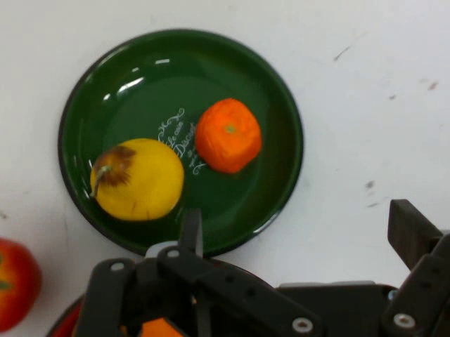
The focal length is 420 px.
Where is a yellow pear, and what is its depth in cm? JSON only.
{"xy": [136, 179], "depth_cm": 33.0}
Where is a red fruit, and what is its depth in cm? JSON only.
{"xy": [15, 284], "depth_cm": 32.6}
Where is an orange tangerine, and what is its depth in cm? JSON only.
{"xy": [228, 135], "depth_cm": 37.2}
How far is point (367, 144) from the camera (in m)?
0.43
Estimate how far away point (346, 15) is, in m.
0.47
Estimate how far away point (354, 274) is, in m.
0.39
